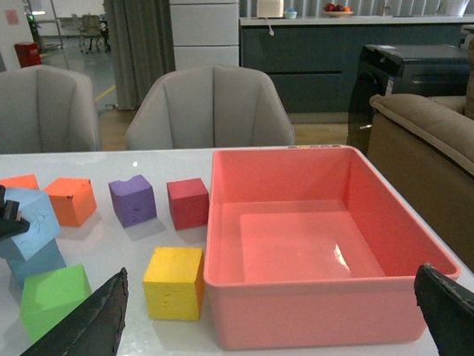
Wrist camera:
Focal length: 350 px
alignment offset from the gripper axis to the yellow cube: 0.071 meters to the left; 0.198 meters down.
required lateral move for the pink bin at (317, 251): Right.
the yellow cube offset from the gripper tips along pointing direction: 0.212 meters.
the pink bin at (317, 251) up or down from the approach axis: Down.
